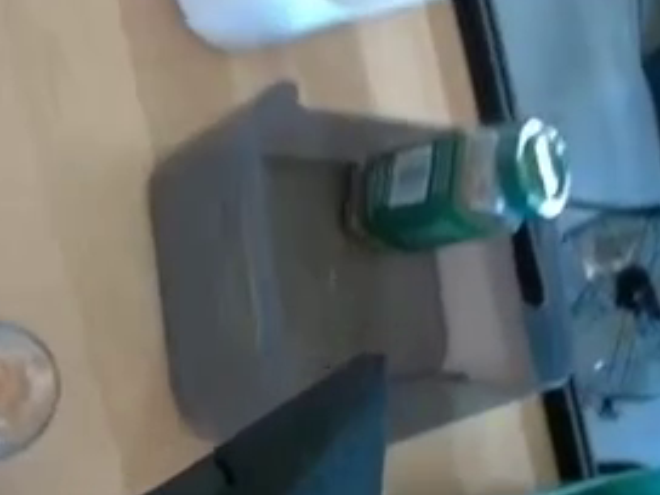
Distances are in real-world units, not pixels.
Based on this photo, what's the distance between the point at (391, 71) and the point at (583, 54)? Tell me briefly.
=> 2.163 m or so.
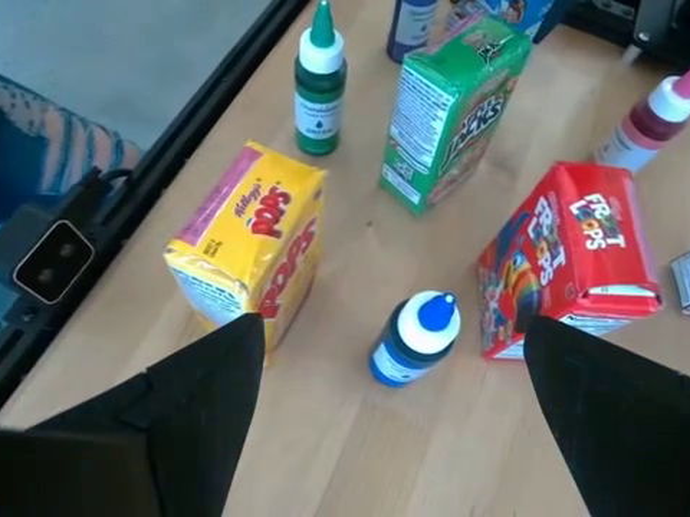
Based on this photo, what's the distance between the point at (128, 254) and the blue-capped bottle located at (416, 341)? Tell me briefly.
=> 0.214 m or so.
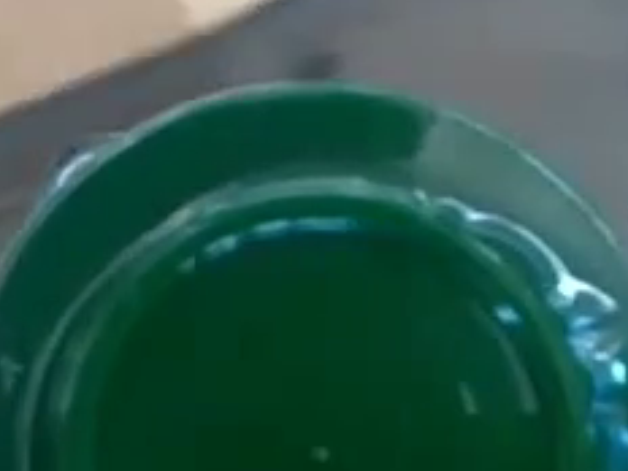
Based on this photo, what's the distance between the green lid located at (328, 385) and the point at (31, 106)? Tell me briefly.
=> 0.116 m or so.
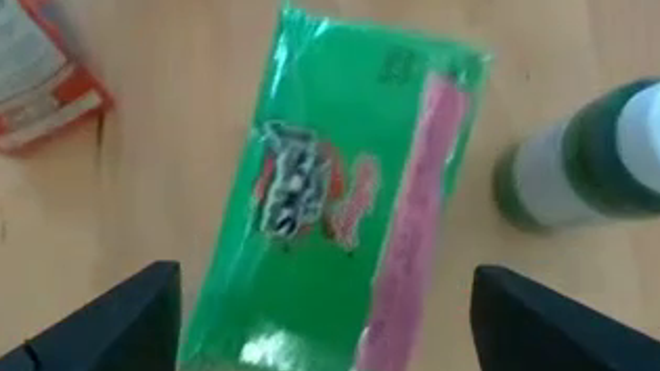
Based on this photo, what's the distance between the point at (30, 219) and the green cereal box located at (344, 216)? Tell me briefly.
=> 0.160 m or so.
